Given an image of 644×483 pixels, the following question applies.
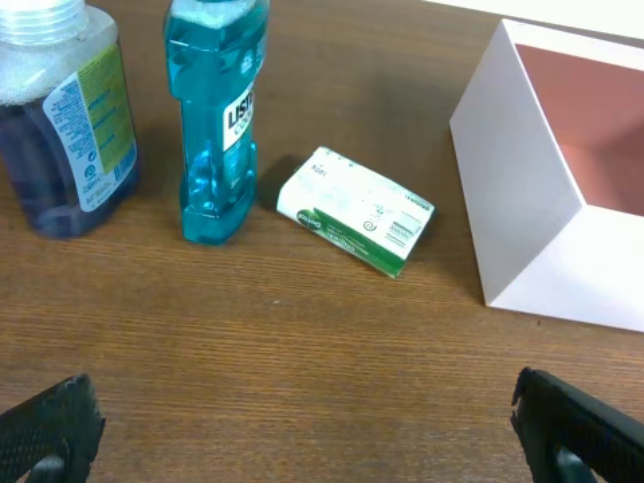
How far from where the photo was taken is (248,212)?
10.98 inches

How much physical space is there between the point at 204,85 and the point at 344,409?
164mm

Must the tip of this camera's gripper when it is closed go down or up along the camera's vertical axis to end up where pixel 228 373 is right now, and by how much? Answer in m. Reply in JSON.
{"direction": "down", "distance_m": 0.032}

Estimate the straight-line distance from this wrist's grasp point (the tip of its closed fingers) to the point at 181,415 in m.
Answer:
0.129

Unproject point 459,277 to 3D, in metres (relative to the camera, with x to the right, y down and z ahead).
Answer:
(0.088, 0.023, 0.281)

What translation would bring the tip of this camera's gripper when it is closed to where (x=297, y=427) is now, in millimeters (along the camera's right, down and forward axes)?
(-9, 54, 110)

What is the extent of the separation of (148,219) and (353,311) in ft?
0.446

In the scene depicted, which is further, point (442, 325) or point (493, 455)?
point (442, 325)

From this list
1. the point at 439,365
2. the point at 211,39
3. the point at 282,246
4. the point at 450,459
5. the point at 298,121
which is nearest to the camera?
the point at 211,39

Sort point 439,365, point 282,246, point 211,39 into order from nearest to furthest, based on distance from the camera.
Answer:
point 211,39 < point 439,365 < point 282,246

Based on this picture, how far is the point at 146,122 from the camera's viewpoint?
0.317m

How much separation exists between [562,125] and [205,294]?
33.3 cm

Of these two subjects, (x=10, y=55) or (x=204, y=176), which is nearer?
(x=10, y=55)

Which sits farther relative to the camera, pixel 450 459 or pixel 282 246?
pixel 282 246

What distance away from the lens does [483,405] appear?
0.230m

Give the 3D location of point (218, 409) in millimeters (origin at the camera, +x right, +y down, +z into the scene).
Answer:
(-49, 79, 203)

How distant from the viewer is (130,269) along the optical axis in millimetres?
241

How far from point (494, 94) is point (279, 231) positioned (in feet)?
0.591

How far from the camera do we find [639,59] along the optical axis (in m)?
0.333

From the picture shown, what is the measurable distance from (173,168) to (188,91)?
116 millimetres

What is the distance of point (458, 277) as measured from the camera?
281 millimetres

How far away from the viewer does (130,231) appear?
256mm

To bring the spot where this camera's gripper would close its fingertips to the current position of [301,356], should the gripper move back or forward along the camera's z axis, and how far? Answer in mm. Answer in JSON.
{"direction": "forward", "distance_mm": 133}

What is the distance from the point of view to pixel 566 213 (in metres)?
0.206

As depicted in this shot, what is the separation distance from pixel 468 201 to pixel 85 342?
10.31 inches

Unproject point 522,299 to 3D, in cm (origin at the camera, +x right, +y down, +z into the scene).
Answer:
(11.8, 3.4, 25.9)

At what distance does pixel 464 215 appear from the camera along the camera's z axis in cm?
31.9
